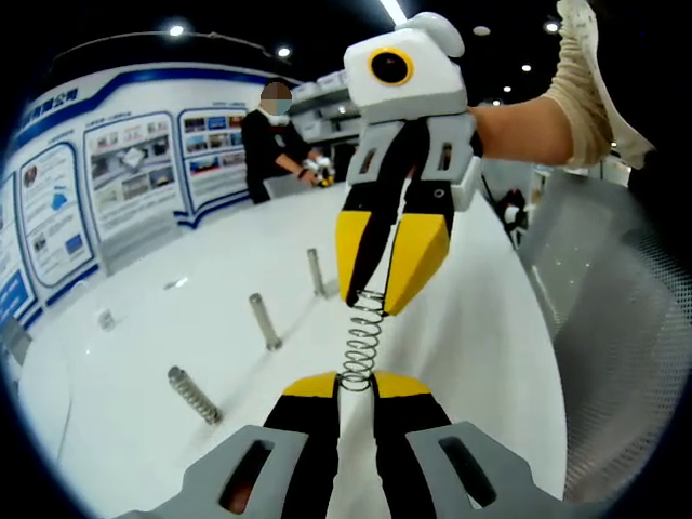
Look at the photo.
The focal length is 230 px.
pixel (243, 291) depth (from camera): 31.2 cm
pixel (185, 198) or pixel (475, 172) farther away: pixel (185, 198)
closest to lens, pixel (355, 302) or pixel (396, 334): pixel (355, 302)
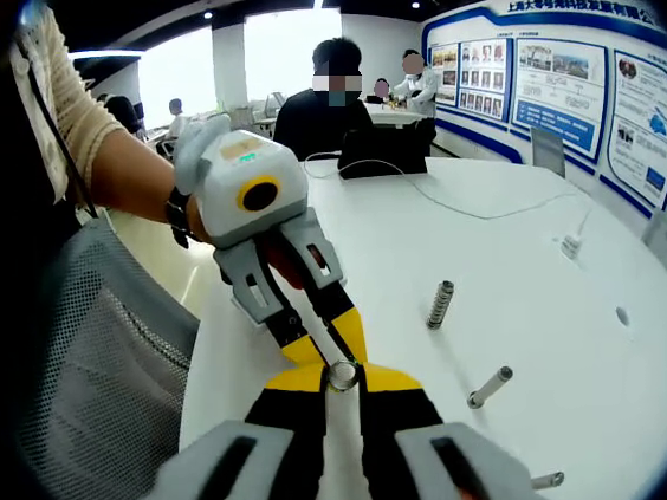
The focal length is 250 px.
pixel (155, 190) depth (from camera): 21.4 cm
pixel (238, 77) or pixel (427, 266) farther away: pixel (238, 77)
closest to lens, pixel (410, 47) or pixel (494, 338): pixel (494, 338)
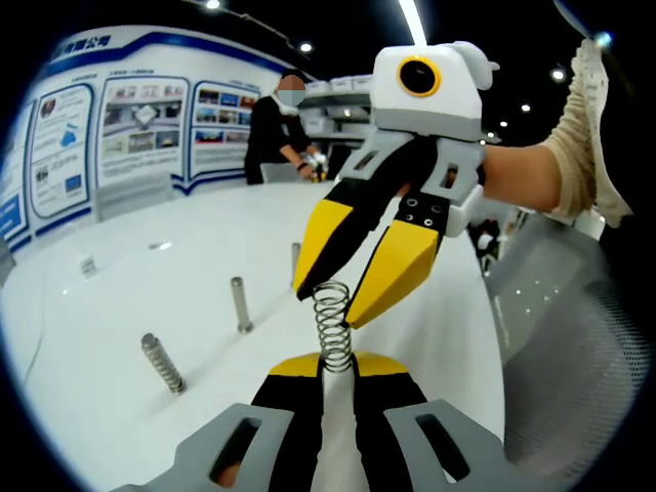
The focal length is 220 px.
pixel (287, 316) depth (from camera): 22.5 cm
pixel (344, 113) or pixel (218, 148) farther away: pixel (344, 113)
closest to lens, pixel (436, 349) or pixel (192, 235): pixel (436, 349)
